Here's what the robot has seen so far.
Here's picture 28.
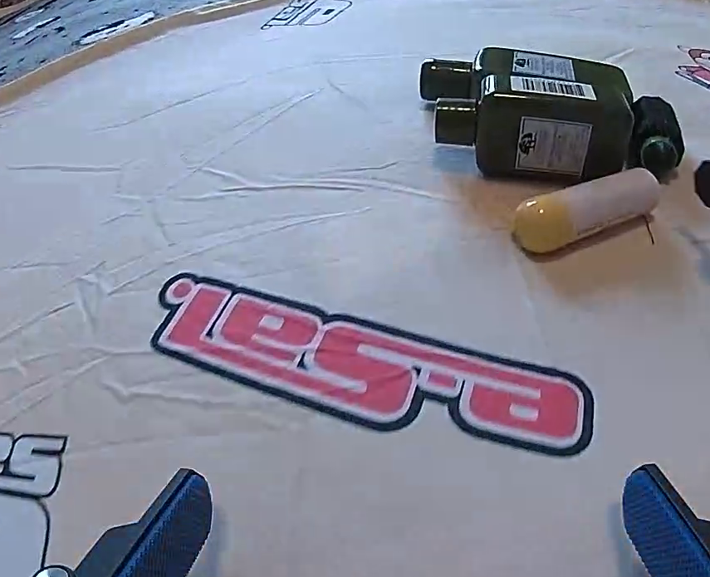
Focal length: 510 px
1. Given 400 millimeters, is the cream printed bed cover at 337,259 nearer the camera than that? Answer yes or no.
yes
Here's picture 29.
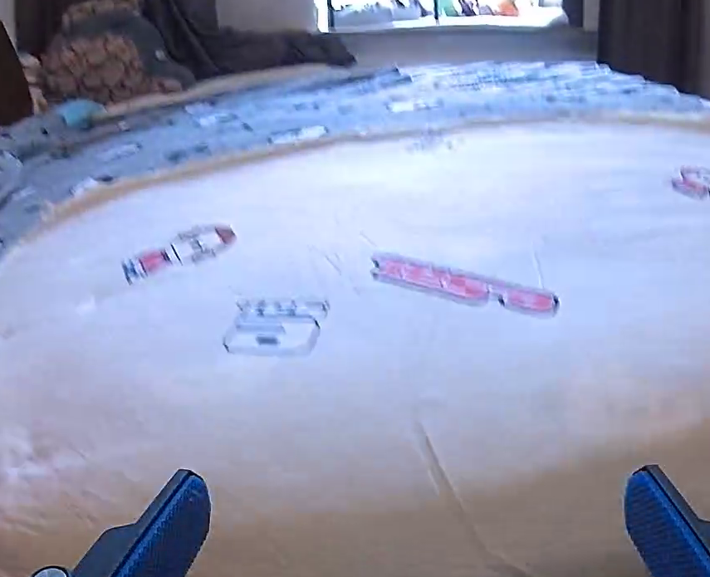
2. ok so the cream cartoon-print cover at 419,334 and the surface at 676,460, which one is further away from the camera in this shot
the cream cartoon-print cover at 419,334
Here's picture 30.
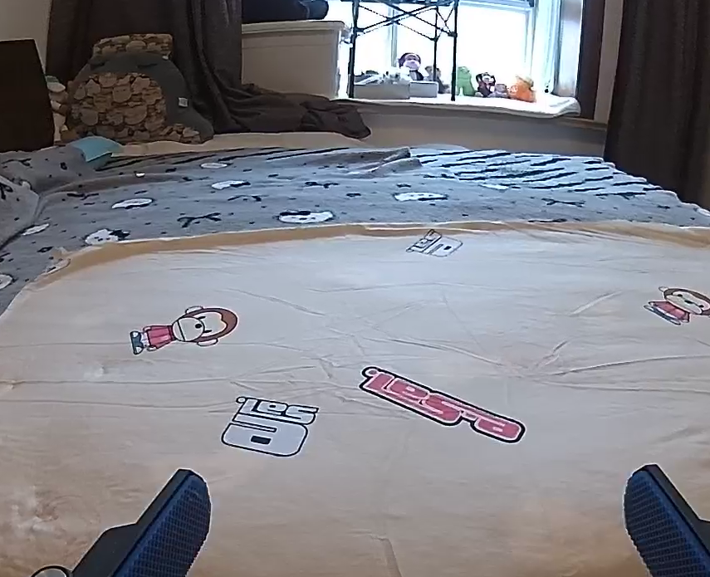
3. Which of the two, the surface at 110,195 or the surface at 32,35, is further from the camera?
the surface at 32,35
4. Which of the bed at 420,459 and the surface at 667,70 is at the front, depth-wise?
the bed at 420,459
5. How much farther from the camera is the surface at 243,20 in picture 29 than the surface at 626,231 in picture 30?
881 millimeters
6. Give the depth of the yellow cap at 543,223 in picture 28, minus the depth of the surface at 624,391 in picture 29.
-85 millimeters
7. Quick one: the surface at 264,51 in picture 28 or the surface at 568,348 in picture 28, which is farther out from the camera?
the surface at 264,51 in picture 28
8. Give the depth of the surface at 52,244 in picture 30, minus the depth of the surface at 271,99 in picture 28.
524 millimeters
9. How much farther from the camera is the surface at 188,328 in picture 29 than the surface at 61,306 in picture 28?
183 millimeters
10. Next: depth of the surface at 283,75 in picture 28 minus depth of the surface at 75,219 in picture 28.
roughly 77 millimeters
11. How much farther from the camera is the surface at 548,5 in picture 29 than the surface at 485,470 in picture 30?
1473 millimeters
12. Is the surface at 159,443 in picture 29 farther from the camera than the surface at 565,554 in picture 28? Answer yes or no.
yes
